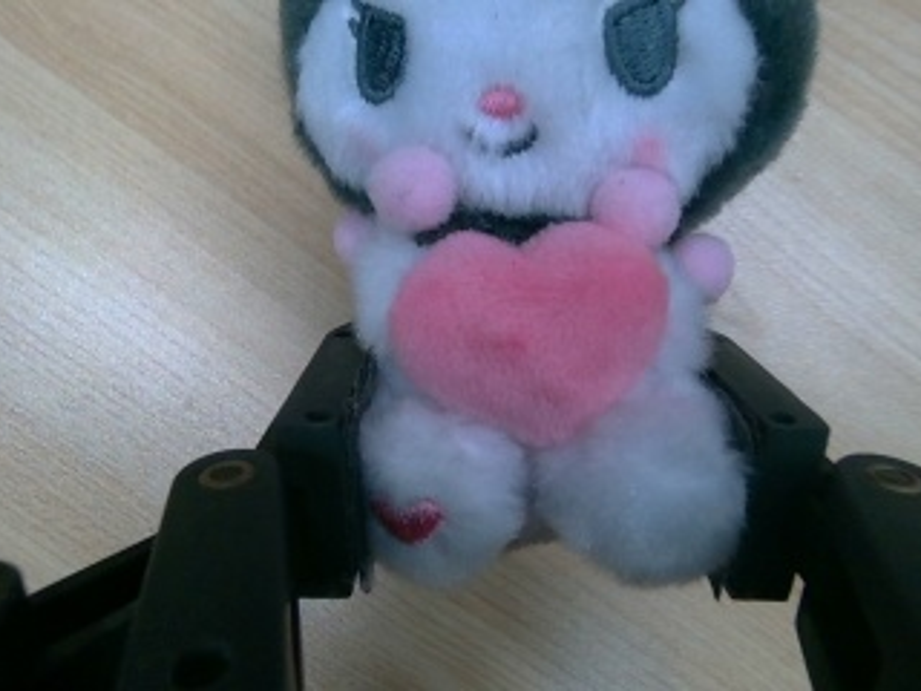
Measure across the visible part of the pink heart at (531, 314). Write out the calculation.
Physical span ≈ 2.2 cm
Opposite edges: (483, 419), (573, 223)
Span in pixels = √((573 - 483)² + (419 - 223)²) = 216 px
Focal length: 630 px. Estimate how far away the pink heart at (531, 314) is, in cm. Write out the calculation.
Distance = focal length × physical span / span in pixels = 630 × 2.2 / 216 = 6.4 cm
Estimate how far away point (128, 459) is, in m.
0.128
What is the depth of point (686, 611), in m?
0.134
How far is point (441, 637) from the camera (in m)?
0.131
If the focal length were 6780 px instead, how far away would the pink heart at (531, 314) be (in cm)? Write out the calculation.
Distance = focal length × physical span / span in pixels = 6780 × 2.2 / 216 = 69.1 cm
